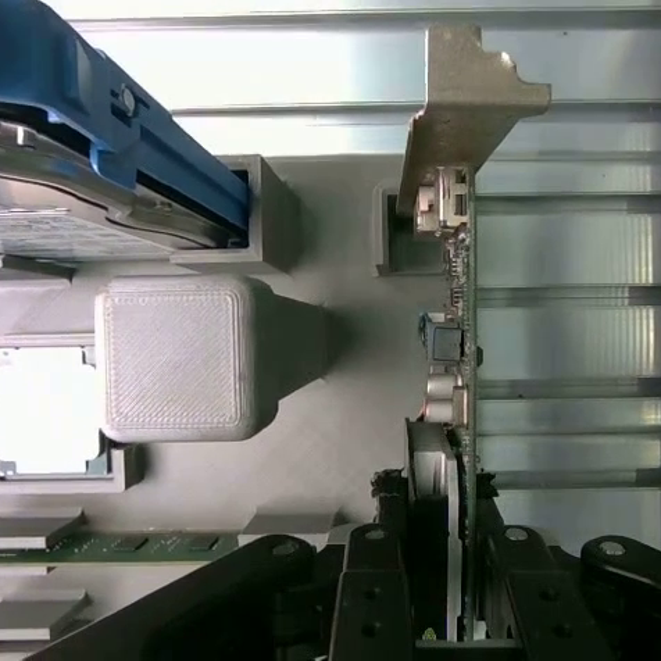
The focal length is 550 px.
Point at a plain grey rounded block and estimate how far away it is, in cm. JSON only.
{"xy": [200, 352], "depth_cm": 9.1}
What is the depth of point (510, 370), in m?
0.238
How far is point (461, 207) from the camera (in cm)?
13.8
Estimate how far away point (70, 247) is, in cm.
18.5
